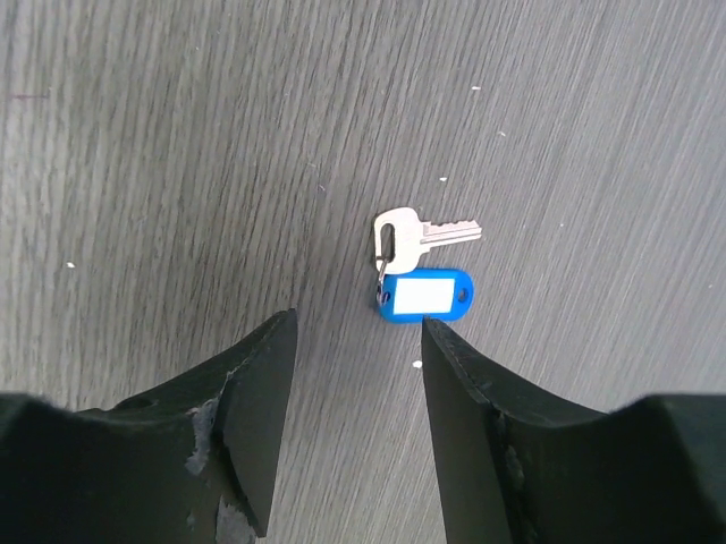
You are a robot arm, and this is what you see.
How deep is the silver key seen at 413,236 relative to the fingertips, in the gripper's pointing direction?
3.6 cm
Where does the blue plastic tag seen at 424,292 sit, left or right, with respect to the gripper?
right
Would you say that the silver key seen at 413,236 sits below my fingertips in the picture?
no
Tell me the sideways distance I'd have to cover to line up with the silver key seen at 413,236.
right by 2.1 cm
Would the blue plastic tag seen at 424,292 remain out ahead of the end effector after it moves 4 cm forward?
no
